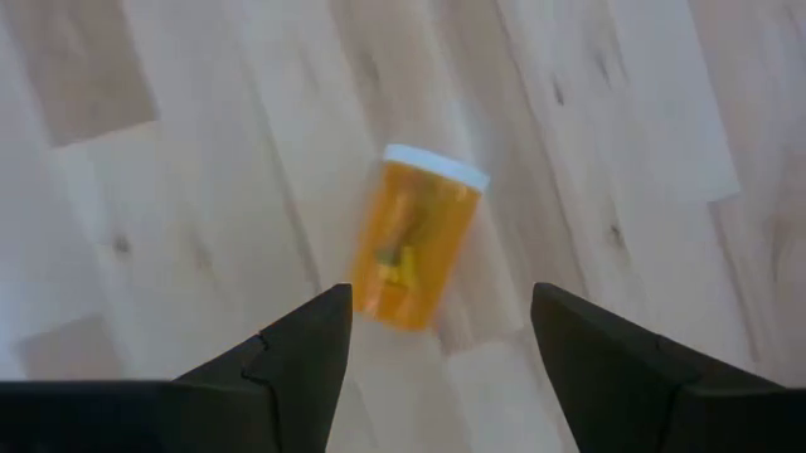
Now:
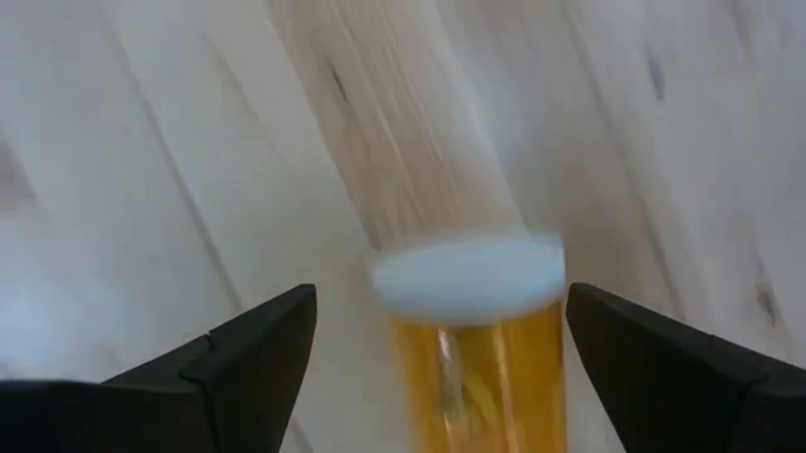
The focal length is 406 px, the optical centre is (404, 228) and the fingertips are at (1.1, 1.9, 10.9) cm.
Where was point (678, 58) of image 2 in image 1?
[570, 83]
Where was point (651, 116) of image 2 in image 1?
[555, 115]
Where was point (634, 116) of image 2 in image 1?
[545, 111]
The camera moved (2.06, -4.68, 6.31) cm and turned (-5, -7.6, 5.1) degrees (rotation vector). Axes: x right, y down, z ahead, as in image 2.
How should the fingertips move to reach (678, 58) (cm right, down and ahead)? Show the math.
Match in image 1: (570, 83)
Lens distortion: small
Corrected for the turn = (570, 83) rotated by (5, 7.6, -5.1) degrees = (628, 12)
Parallax in x = 628 - 678 = -50 px
Pixels from centre = 628 - 404 = 224 px
Depth = (focal length * move right - pixels from centre * move ahead) / parallax = (406 * 2.06 - 224 * 6.31) / (-50) = (836.36 - 1413.44) / (-50) = -577.08 / (-50) = 11.5 cm
Right of the camera = (x - centre x) * depth / focal length = (678 - 404) * 11.5 / 406 = 7.8 cm
Down from the camera = (y - centre y) * depth / focal length = (58 - 228) * 11.5 / 406 = -4.8 cm
Offset = (right, down, depth) - fingertips = (7.8, -4.8, 11.5) - (1.1, 1.9, 10.9) = (6.7, -6.7, 0.6) cm
Between the fingers? no
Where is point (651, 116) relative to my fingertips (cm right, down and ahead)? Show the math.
Match in image 1: (555, 115)
Lens distortion: small
Corrected for the turn = (555, 115) rotated by (5, 7.6, -5.1) degrees = (612, 51)
Parallax in y = 51 - 116 = -65 px
Pixels from centre = 51 - 228 = -177 px
Depth = (focal length * move down - pixels from centre * move ahead) / parallax = (406 * (-4.68) - (-177) * 6.31) / (-65) = (-1900.08 - (-1116.87)) / (-65) = -783.21 / (-65) = 12.0 cm
Right of the camera = (x - centre x) * depth / focal length = (651 - 404) * 12.0 / 406 = 7.3 cm
Down from the camera = (y - centre y) * depth / focal length = (116 - 228) * 12.0 / 406 = -3.3 cm
Offset = (right, down, depth) - fingertips = (7.3, -3.3, 12.0) - (1.1, 1.9, 10.9) = (6.2, -5.2, 1.1) cm
Between the fingers? no
